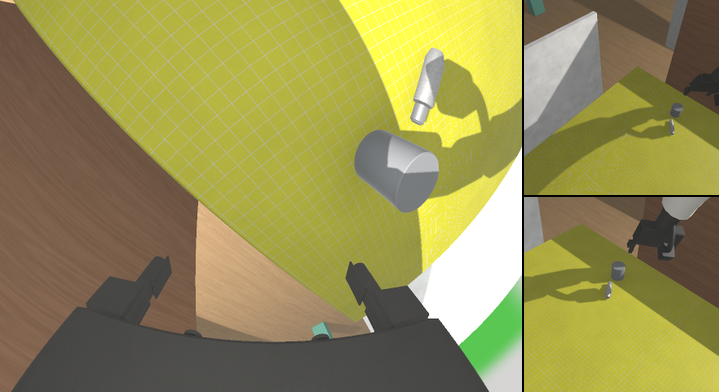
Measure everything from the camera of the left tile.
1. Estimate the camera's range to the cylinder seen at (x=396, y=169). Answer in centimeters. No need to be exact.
9 centimeters
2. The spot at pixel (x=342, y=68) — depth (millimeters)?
94 millimeters
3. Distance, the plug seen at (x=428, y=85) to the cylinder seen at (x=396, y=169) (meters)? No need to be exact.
0.07 meters
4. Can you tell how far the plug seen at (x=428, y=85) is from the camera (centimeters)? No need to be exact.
9 centimeters
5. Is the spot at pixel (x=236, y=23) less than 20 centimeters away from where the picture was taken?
yes
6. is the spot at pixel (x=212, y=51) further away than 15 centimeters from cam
no
